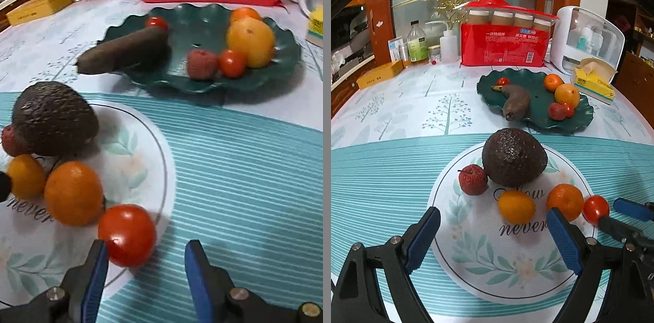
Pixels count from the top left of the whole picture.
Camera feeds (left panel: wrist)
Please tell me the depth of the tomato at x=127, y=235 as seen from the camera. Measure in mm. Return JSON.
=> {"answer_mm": 127}
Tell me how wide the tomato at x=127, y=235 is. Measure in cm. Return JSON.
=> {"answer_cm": 3.2}
